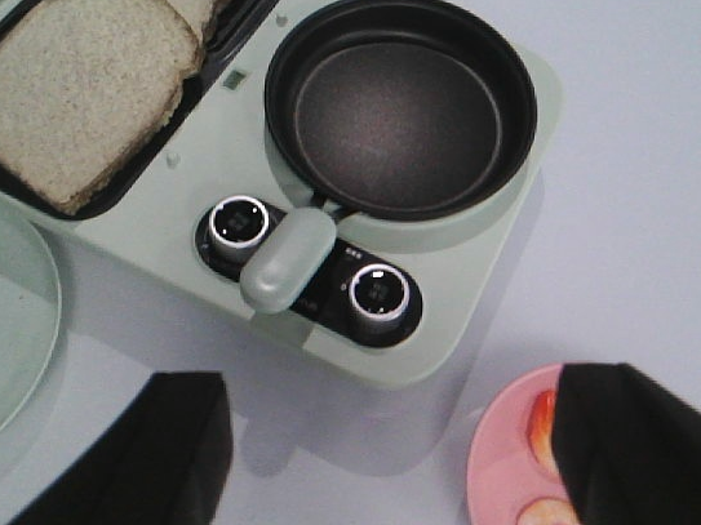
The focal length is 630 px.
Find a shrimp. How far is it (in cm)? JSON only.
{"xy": [540, 425], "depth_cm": 35.9}
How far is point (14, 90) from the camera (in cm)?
36.3
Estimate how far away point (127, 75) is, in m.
0.369
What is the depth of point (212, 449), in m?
0.108
